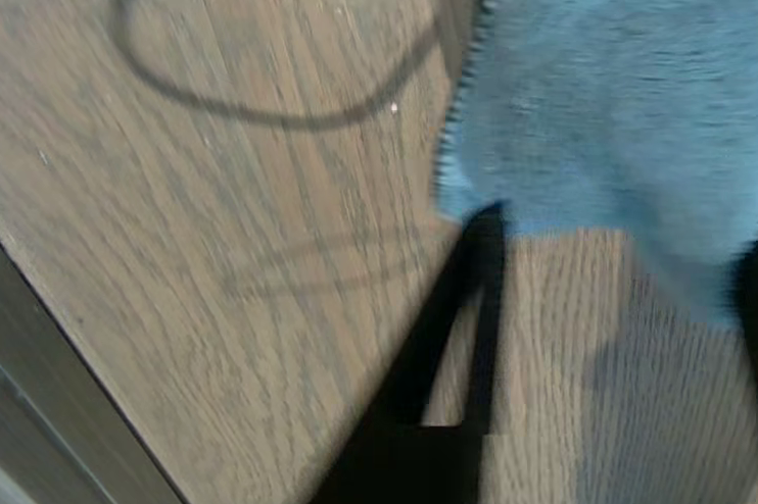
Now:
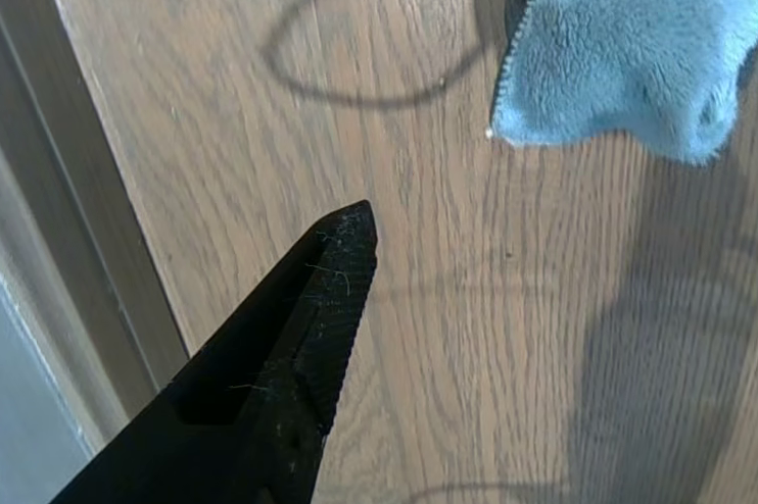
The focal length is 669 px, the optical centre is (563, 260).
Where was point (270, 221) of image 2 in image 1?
[195, 276]
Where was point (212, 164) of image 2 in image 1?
[110, 216]
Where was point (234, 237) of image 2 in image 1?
[154, 295]
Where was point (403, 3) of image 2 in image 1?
[329, 6]
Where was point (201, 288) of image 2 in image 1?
[125, 350]
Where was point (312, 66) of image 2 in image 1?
[219, 96]
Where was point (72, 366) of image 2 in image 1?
out of view
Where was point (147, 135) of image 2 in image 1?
[17, 184]
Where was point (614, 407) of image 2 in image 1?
[630, 454]
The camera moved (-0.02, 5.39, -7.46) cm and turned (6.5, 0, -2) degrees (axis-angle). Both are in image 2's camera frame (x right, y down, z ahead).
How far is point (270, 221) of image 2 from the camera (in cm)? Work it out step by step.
Match in image 1: (195, 276)
Lens distortion: small
Corrected for the turn = (195, 276) rotated by (-6.5, 0, 2) degrees = (190, 339)
Disparity in y = 339 − 221 = 118 px
Pixels from centre = 339 − 260 = 79 px
Depth = (focal length × move down − pixels from centre × move ahead) ÷ disparity = (669 × 5.39 − 79 × (-7.46)) ÷ 118 = (3605.91 − (-589.34)) ÷ 118 = 4195.25 ÷ 118 = 35.6 cm
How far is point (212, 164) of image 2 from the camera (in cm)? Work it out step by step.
Match in image 1: (110, 216)
Lens distortion: small
Corrected for the turn = (110, 216) rotated by (-6.5, 0, 2) degrees = (112, 276)
Disparity in y = 276 − 164 = 112 px
Pixels from centre = 276 − 260 = 16 px
Depth = (focal length × move down − pixels from centre × move ahead) ÷ disparity = (669 × 5.39 − 16 × (-7.46)) ÷ 112 = (3605.91 − (-119.36)) ÷ 112 = 3725.27 ÷ 112 = 33.3 cm
